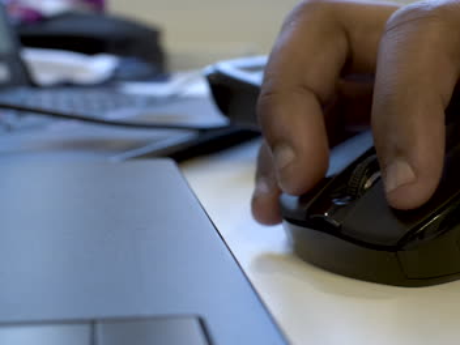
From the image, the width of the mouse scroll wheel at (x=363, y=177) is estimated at 0.7 centimetres.
